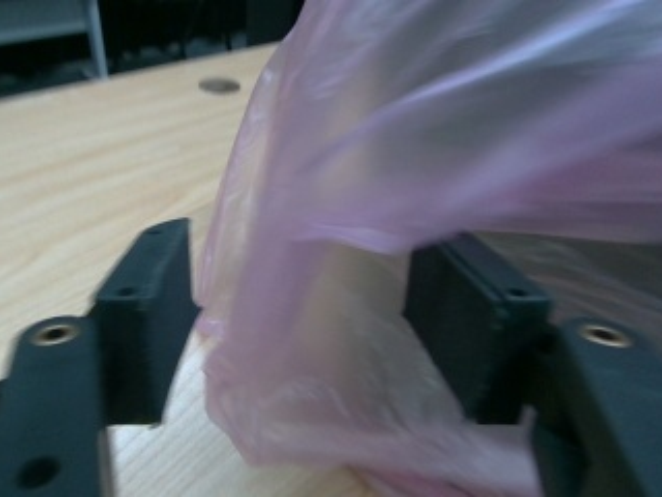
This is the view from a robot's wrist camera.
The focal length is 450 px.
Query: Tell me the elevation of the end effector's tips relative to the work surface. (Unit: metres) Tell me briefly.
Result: The drop is 0.122m.
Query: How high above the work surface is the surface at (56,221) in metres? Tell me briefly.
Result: It's 0.000m up.
